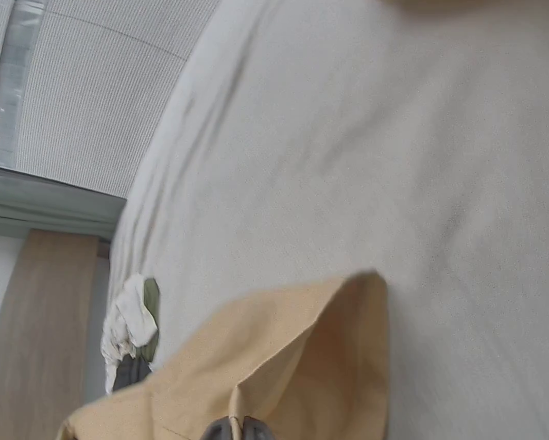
which one is more distant the spot at pixel (90, 274) or the spot at pixel (452, 340)
spot at pixel (90, 274)
Along the viewing direction, how far away is the spot at pixel (73, 298)? (in centimetres) A rough figure will do. Number only.
94
Measure the spot at pixel (400, 373) to the spot at pixel (141, 323), straight line. (in centimetres) A rough figure will do. Number only.
50
what depth is the spot at pixel (259, 181) at
(in centimetres) A rough figure will do. Number only.
29
Seen from the camera, which is farther off, the spot at pixel (400, 373) or the spot at pixel (183, 280)?
spot at pixel (183, 280)
